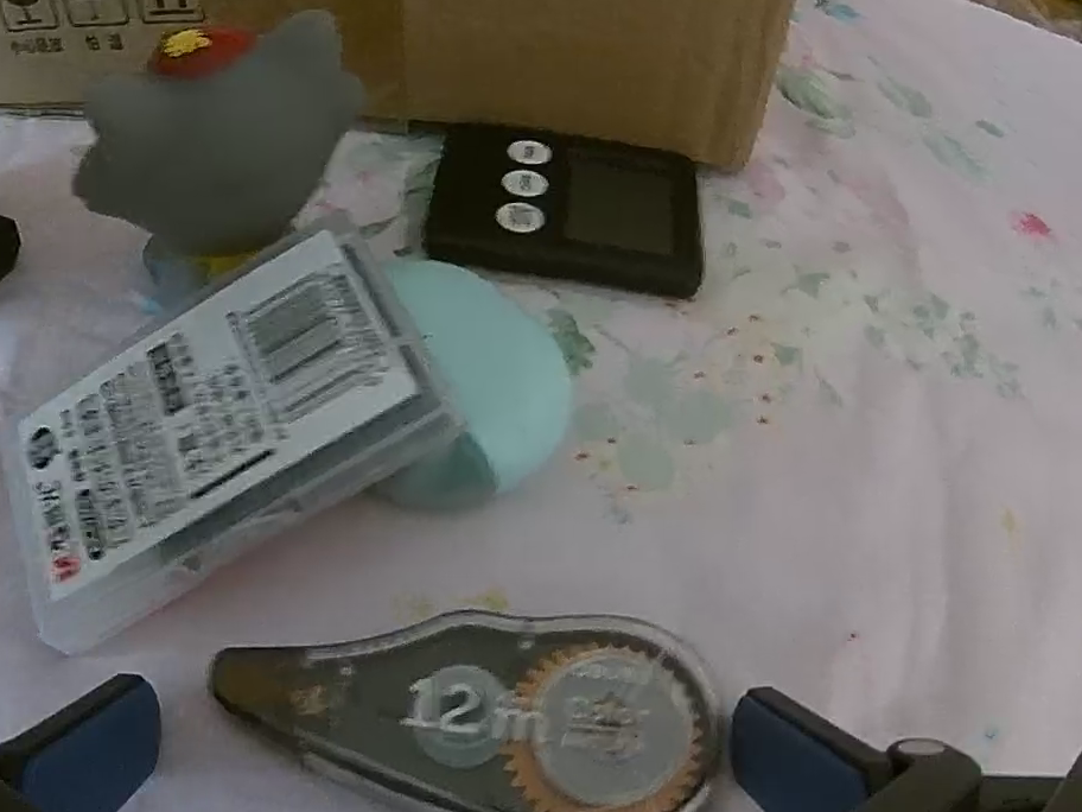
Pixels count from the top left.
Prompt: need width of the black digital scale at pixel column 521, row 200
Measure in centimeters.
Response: 6.8

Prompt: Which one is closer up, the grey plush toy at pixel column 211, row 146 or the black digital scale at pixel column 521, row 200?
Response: grey plush toy

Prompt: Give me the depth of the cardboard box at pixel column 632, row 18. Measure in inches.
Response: 7.6

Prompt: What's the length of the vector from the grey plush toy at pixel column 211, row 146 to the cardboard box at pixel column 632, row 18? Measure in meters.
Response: 0.112

